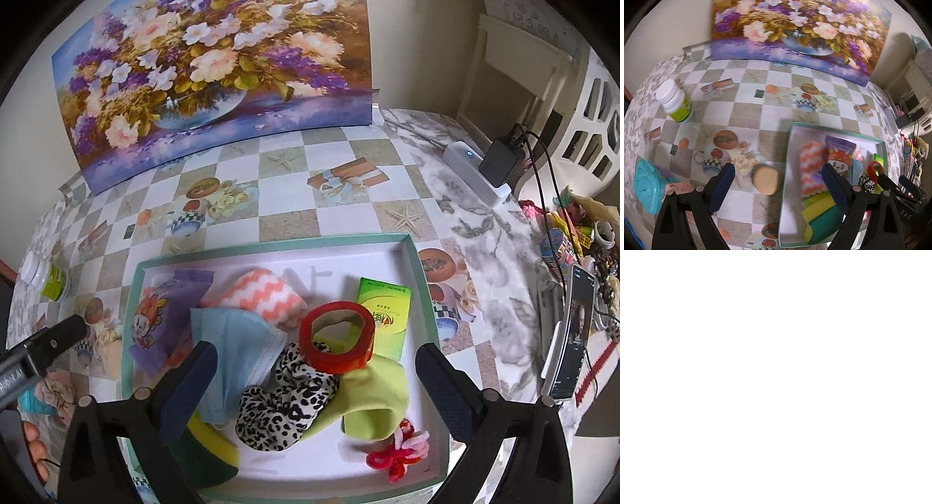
Between the leopard-print scrunchie seen at (286,403) and the coral-and-white zigzag cloth seen at (267,299), the greater distance from the camera belongs to the coral-and-white zigzag cloth.
The lime-green cloth seen at (371,403) is at a depth of 12.7 centimetres.
Out of point (316,294) and the red yarn bow seen at (395,451), closest to the camera is the red yarn bow seen at (395,451).
In camera coordinates, the pale blue face mask seen at (237,349) has a depth of 15.5 centimetres.
The distance of the red yarn bow seen at (395,451) from the leopard-print scrunchie seen at (286,403) is about 9.8 centimetres.
The depth offset of point (407,92) relative to the shallow teal-rimmed box seen at (420,267) is 15.8 centimetres.
Point (135,154) lies at roughly 30.2 centimetres from the camera.
A string stretched from the coral-and-white zigzag cloth seen at (267,299) to the pale blue face mask seen at (237,349) would measure 5.1 centimetres.
